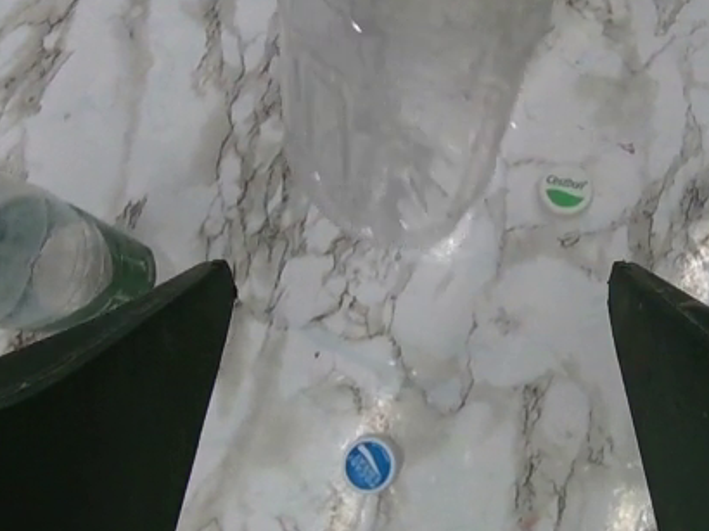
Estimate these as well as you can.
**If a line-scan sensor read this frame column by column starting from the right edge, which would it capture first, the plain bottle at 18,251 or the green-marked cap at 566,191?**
The green-marked cap

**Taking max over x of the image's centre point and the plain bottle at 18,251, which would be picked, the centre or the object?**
The centre

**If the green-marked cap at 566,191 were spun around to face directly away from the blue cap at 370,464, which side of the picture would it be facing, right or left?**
Right

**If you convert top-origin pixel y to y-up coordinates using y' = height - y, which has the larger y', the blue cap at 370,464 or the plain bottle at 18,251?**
The plain bottle

